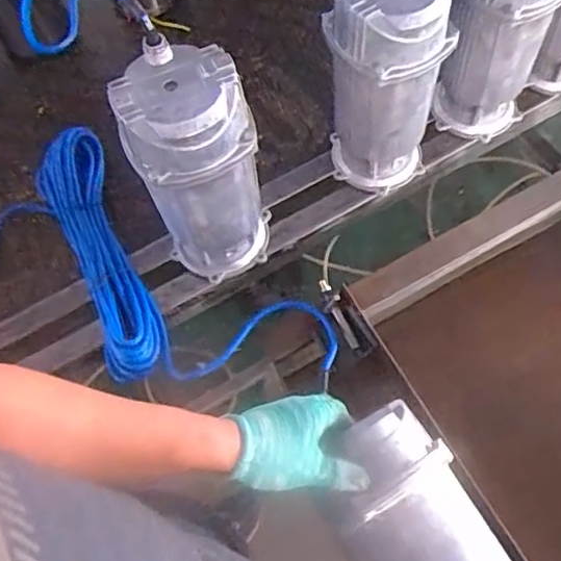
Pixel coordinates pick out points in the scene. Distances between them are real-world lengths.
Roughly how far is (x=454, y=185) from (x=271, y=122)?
894 mm

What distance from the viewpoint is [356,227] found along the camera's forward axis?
1789 millimetres

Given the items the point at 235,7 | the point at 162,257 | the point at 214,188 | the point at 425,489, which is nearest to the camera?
the point at 425,489

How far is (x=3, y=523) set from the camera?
0.971ft

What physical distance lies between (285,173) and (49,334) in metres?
0.390

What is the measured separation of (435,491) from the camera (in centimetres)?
56.5

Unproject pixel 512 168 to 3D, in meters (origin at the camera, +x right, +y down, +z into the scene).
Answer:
(0.636, -0.308, 1.617)

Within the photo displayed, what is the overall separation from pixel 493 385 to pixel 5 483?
29.59 inches

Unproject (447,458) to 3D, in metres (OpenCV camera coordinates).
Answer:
(0.162, 0.172, 0.596)

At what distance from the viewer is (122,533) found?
1.264 feet

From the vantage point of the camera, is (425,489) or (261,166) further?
(261,166)

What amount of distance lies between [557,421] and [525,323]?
0.146 m

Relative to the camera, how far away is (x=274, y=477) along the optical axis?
1.799 ft

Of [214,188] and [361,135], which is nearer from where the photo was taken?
[214,188]

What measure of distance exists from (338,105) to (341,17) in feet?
0.372

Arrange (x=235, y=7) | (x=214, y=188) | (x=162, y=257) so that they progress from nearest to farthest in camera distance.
(x=214, y=188), (x=162, y=257), (x=235, y=7)

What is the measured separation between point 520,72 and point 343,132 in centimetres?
24.7

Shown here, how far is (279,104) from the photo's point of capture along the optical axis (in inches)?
37.48

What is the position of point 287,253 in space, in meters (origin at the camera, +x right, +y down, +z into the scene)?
(0.011, -0.039, 0.850)

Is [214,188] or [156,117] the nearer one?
[156,117]

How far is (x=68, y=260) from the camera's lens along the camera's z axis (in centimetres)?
86.3

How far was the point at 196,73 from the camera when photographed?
0.570m

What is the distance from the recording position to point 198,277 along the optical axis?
0.809m
